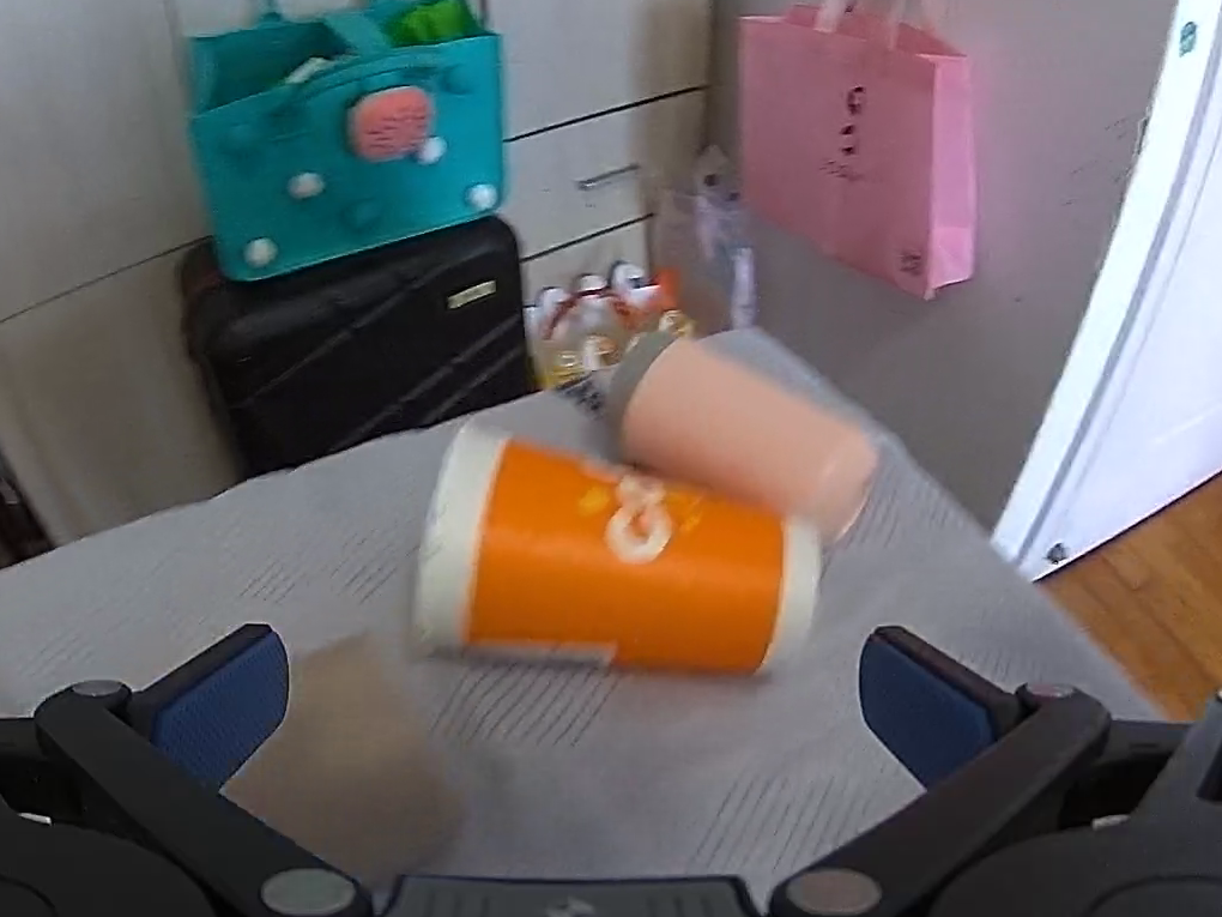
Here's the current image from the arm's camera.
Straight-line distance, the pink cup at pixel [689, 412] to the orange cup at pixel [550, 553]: 10.4 cm.
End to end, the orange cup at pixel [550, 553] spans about 13.7 cm.
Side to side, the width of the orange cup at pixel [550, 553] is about 6.8 cm.
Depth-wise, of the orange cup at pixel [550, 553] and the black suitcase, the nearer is the orange cup.
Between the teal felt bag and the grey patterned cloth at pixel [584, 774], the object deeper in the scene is the teal felt bag.
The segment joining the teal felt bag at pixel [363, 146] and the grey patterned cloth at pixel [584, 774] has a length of 60.7 cm.
